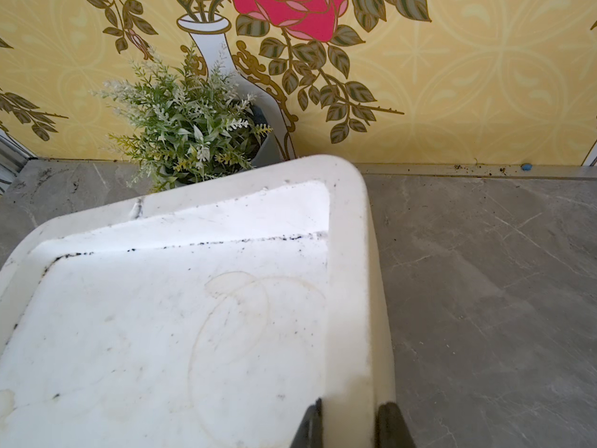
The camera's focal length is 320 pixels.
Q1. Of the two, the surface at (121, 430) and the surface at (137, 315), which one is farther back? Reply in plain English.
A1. The surface at (137, 315) is farther.

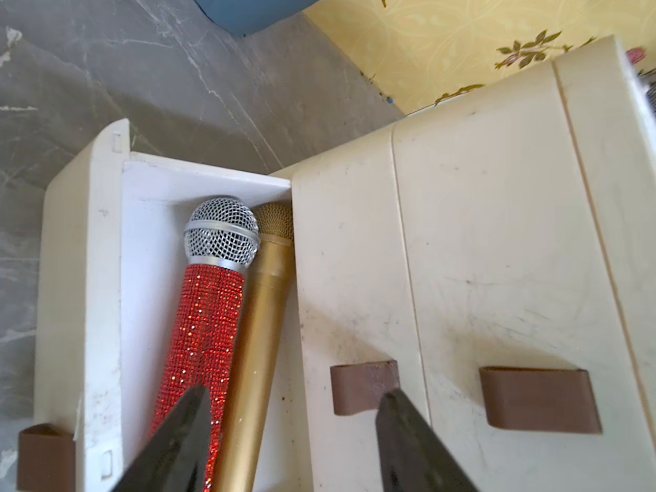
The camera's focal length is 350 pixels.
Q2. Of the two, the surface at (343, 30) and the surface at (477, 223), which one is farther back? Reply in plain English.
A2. The surface at (343, 30) is farther.

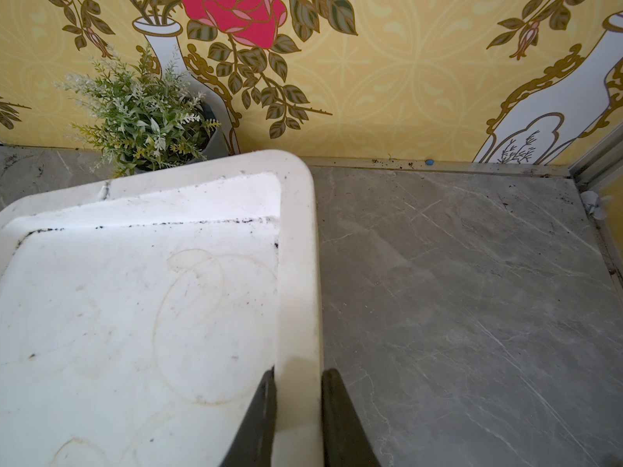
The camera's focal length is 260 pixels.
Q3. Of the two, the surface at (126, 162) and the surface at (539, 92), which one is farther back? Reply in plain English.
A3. The surface at (539, 92) is farther.

